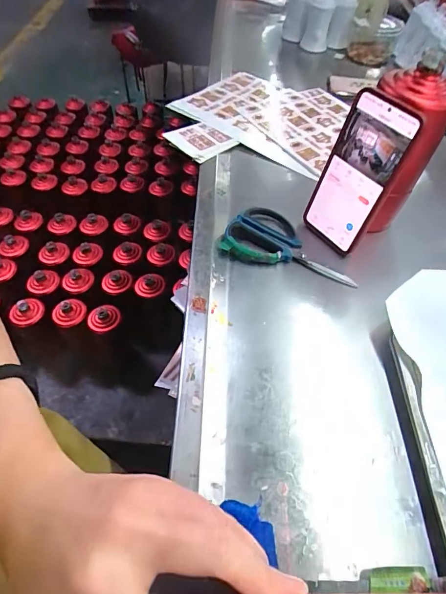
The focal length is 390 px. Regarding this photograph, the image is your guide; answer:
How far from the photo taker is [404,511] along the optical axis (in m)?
0.309

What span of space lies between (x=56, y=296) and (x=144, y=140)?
2.315 ft

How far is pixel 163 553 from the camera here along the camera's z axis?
178mm

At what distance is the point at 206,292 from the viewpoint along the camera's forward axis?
42.6 cm

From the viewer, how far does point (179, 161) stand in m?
1.259

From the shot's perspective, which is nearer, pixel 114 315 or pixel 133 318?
pixel 114 315

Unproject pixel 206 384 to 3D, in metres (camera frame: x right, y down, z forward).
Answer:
(-0.015, 0.081, 0.363)

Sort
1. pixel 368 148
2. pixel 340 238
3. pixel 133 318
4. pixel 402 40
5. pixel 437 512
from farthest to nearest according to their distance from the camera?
1. pixel 133 318
2. pixel 402 40
3. pixel 340 238
4. pixel 368 148
5. pixel 437 512

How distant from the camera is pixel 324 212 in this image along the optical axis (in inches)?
18.80

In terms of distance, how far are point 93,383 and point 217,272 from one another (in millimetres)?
683

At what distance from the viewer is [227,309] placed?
42.1cm

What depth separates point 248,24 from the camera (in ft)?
3.663

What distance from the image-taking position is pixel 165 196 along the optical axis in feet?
4.059

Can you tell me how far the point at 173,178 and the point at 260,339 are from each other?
0.975m

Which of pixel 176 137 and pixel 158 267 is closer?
pixel 176 137

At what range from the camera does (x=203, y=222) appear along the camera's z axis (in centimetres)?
48.7

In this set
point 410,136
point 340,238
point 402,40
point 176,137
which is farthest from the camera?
point 402,40

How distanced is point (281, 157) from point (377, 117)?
223mm

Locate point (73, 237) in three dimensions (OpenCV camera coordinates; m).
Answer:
(-0.427, -0.170, 1.113)

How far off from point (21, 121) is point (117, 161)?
48.0cm

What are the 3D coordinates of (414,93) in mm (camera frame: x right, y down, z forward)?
(196, -209, 399)

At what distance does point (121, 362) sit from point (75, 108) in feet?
3.344

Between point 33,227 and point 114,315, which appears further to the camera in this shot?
point 33,227
